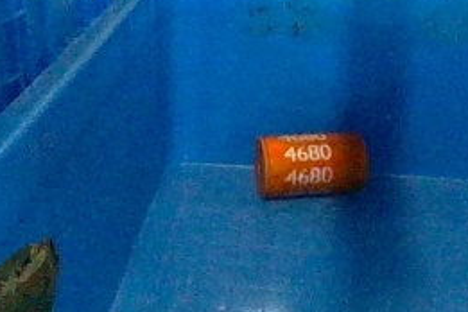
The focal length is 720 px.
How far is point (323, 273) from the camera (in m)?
0.46
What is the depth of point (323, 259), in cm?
47.4
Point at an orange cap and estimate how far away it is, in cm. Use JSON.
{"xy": [311, 164], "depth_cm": 52.6}
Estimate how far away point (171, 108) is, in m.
0.55
